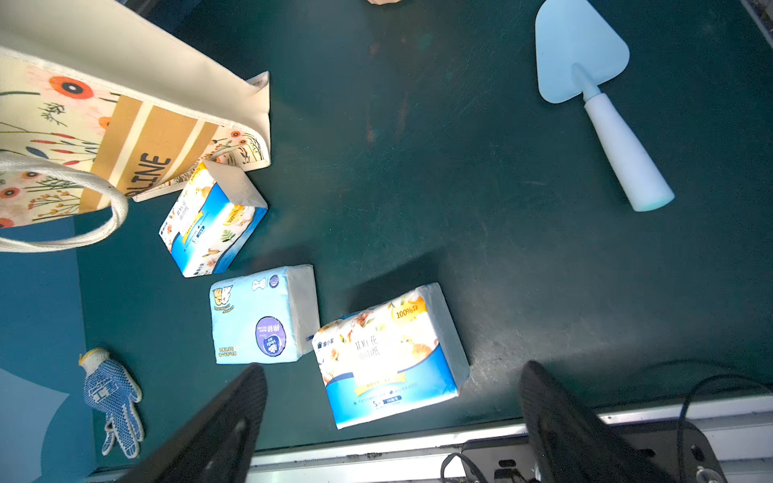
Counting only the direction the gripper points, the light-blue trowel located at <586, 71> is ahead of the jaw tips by 226 millimetres.
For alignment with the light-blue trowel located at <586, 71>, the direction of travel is right.
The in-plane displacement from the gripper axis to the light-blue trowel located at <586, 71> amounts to 185 millimetres right and 97 millimetres up.
